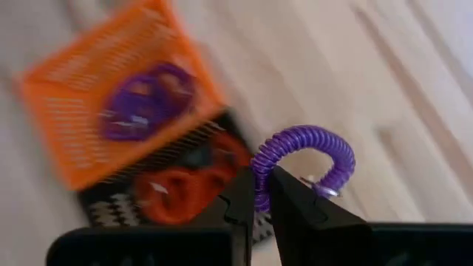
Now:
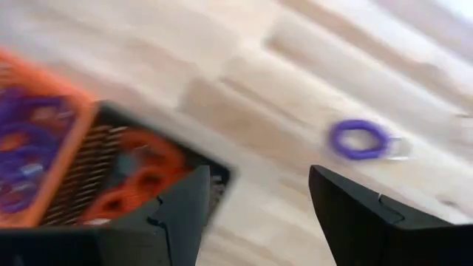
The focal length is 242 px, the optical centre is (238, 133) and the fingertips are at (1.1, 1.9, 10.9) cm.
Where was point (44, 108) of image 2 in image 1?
[173, 77]
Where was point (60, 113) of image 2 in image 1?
[182, 89]
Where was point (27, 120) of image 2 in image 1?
[156, 76]
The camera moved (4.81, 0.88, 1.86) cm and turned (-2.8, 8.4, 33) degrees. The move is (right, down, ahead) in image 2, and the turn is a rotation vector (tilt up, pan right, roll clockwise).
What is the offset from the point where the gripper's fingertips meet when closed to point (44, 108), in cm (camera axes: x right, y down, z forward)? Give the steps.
Same point in image 1: (173, 77)
Lens distortion: small
With the camera's turn undone = (173, 77) rotated by (2.8, -8.4, -33) degrees = (109, 119)
Shift in x = 109 - 44 = 65 px
Pixels from centre = 109 - 238 = -129 px
Depth = (focal length · move right - pixels from centre · move ahead) / shift = (242 · 4.81 - (-129) · 1.86) / 65 = (1164.02 - (-239.94)) / 65 = 1403.96 / 65 = 21.6 cm
Right of the camera ≈ -17.6 cm
Down from the camera ≈ -2.3 cm
Offset = (right, down, depth) - fingertips = (-17.6, -2.3, 21.6) - (1.1, 1.9, 10.9) = (-18.7, -4.2, 10.7) cm
Between the fingers? no
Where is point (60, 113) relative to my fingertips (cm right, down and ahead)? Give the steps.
Same point in image 1: (182, 89)
Lens distortion: small
With the camera's turn undone = (182, 89) rotated by (2.8, -8.4, -33) degrees = (125, 125)
Shift in x = 125 - 60 = 65 px
Pixels from centre = 125 - 238 = -113 px
Depth = (focal length · move right - pixels from centre · move ahead) / shift = (242 · 4.81 - (-113) · 1.86) / 65 = (1164.02 - (-210.18)) / 65 = 1374.2 / 65 = 21.1 cm
Right of the camera ≈ -15.7 cm
Down from the camera ≈ -1.8 cm
Offset = (right, down, depth) - fingertips = (-15.7, -1.8, 21.1) - (1.1, 1.9, 10.9) = (-16.8, -3.7, 10.2) cm
Between the fingers? no
